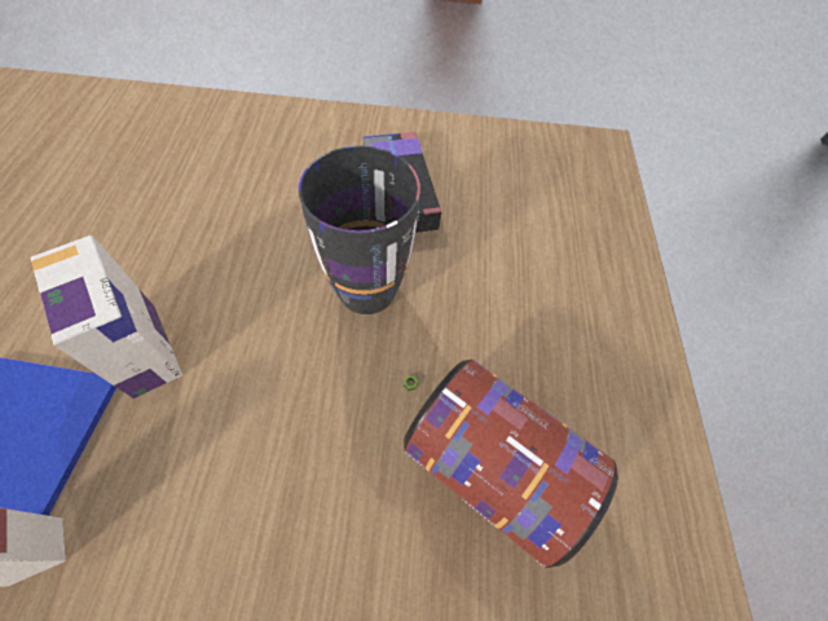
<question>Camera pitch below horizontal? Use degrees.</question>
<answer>59 deg</answer>
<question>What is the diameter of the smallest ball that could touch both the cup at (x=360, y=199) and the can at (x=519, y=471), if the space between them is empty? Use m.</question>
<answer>0.077 metres</answer>
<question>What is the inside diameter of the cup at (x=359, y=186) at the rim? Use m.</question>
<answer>0.072 metres</answer>
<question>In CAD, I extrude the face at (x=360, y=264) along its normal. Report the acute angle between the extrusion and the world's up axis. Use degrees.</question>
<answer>87 deg</answer>
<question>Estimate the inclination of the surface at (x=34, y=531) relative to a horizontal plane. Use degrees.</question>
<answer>90 deg</answer>
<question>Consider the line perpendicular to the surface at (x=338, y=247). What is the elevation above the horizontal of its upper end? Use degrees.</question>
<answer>1 deg</answer>
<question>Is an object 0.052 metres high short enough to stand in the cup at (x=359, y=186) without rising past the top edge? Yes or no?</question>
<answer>Yes</answer>
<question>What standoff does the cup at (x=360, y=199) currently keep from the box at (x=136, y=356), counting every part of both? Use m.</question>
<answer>0.118 metres</answer>
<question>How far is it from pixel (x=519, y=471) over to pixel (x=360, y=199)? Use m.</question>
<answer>0.217 metres</answer>
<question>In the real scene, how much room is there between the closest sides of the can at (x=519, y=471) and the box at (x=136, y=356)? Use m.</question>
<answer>0.173 metres</answer>
